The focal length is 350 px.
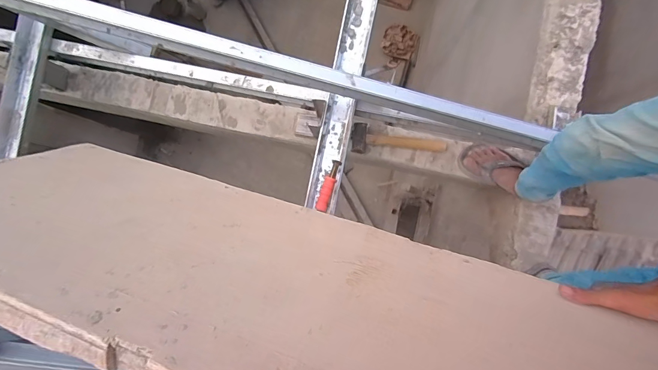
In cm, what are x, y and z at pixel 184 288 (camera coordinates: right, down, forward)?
(-15.3, 10.9, 37.0)

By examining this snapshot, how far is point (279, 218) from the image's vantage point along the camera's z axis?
538 mm

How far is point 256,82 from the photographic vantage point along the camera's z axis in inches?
37.35

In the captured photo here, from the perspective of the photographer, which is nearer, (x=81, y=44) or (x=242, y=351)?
(x=242, y=351)

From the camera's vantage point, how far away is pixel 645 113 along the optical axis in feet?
1.634

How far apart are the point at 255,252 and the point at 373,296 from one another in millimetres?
159

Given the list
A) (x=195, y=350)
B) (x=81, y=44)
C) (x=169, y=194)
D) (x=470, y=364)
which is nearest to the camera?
(x=195, y=350)

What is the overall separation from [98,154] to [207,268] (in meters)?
0.404

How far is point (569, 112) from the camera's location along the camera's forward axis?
1.033 meters

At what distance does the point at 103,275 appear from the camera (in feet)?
1.214

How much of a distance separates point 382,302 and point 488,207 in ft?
3.159

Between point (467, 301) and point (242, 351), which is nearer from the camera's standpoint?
point (242, 351)

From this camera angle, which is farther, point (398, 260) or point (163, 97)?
point (163, 97)

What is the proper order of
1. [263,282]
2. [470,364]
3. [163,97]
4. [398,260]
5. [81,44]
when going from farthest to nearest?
[163,97] > [81,44] > [398,260] > [263,282] > [470,364]

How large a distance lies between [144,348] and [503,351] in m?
0.348

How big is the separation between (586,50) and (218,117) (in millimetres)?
1128

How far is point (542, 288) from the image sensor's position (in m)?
0.477

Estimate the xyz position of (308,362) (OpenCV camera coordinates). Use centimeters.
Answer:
(-1.8, 15.6, 30.8)

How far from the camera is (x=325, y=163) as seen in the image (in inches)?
36.54

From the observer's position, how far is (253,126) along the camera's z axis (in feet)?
3.633

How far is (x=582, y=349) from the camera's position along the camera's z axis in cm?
38.8

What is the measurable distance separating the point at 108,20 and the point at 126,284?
1.935ft

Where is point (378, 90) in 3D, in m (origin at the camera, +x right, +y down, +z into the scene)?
(0.111, -0.212, 0.786)
